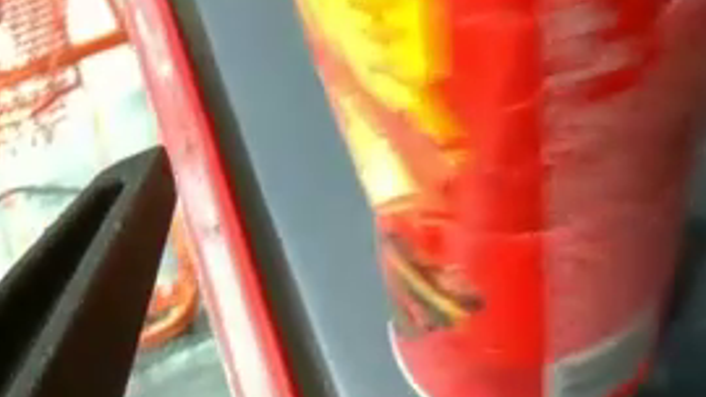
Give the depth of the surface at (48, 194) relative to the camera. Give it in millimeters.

1473 mm, roughly.

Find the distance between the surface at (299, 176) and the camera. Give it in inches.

10.3 in from the camera.

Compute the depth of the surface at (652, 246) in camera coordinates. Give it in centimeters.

It's roughly 15.2 cm from the lens.

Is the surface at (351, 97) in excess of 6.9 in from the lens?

no

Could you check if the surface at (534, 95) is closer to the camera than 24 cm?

yes

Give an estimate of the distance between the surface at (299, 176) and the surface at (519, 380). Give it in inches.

The distance is about 4.2 in.

